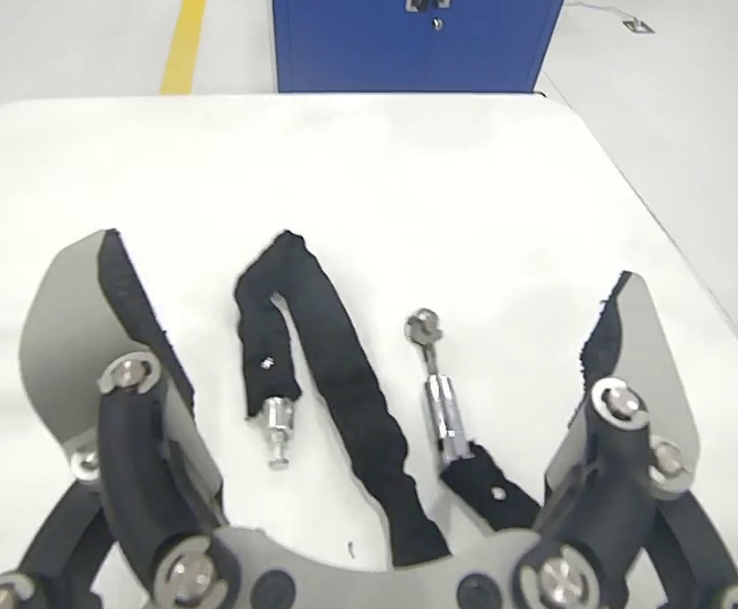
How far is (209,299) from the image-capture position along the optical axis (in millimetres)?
328

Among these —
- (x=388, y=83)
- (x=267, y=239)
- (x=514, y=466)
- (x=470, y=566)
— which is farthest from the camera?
(x=388, y=83)

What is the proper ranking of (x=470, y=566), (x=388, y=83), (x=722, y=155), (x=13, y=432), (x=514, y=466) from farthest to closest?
(x=722, y=155)
(x=388, y=83)
(x=514, y=466)
(x=13, y=432)
(x=470, y=566)

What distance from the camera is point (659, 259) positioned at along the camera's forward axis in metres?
0.377

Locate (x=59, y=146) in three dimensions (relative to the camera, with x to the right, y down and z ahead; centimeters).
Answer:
(-27.2, -13.8, 40.9)

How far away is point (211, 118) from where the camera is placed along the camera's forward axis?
1.461 ft

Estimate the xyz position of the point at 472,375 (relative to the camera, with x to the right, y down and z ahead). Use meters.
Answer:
(0.065, 0.044, 0.307)

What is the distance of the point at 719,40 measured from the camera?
2146mm

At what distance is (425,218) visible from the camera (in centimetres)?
38.6

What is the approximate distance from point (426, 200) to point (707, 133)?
6.008 feet

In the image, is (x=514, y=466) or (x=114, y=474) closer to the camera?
(x=114, y=474)

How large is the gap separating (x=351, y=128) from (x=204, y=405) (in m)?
0.290

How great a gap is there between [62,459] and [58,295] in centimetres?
17.3

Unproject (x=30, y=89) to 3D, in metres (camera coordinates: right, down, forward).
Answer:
(-1.094, -0.687, 1.474)

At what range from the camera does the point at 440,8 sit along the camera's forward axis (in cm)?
94.0

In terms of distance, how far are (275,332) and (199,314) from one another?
6.0cm

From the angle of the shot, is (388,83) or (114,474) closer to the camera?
(114,474)

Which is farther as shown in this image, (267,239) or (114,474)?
(267,239)

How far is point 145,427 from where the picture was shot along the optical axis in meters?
0.084

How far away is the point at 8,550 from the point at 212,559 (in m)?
0.206

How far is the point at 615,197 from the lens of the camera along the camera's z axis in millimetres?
420

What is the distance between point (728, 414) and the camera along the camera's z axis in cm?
30.0

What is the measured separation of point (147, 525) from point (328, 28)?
3.472ft
